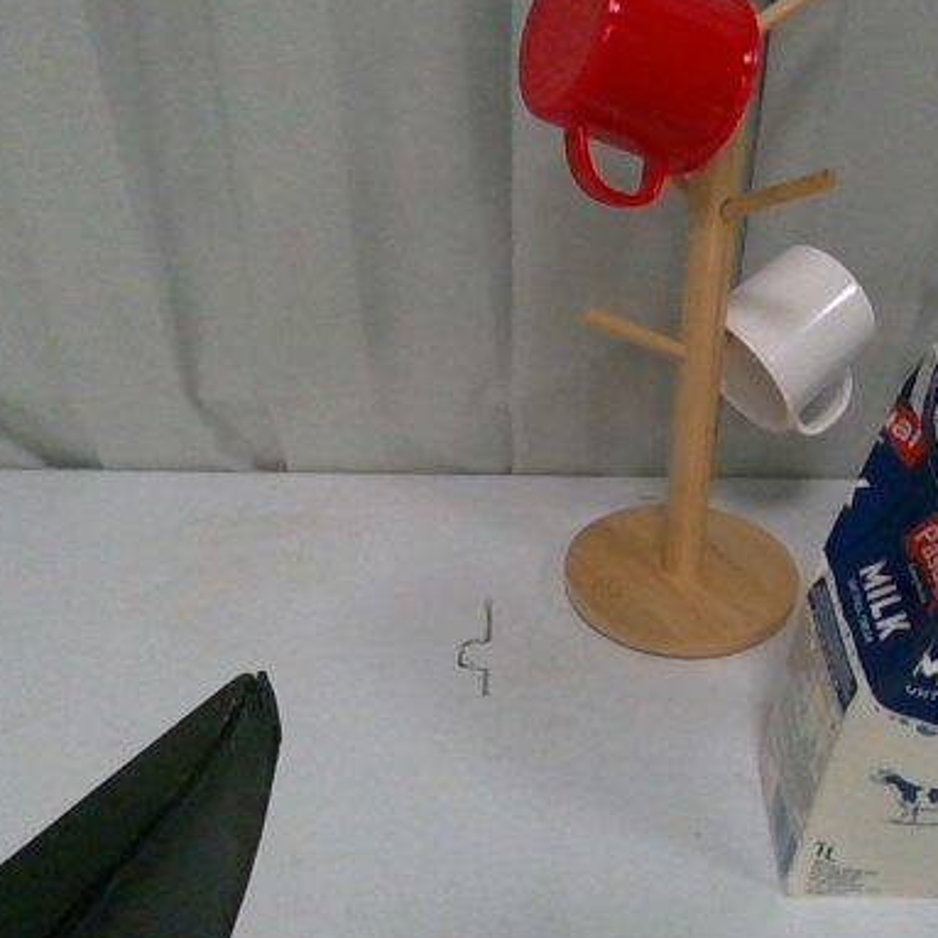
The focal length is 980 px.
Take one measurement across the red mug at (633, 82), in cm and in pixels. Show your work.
Real size ≈ 8.9 cm
Edges: (522, 44), (737, 119)
Size in pixels = √((737 − 522)² + (119 − 44)²) = 228 px
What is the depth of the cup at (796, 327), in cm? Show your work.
Real size ≈ 9.1 cm
Edges: (763, 428), (822, 251)
Size in pixels = √((822 − 763)² + (428 − 251)²) = 187 px
Depth = focal length × real size ÷ size in pixels = 980 × 9.1 ÷ 187 = 47.7 cm
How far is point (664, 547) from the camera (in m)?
0.521
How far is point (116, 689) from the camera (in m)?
0.461
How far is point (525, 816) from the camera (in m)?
0.402
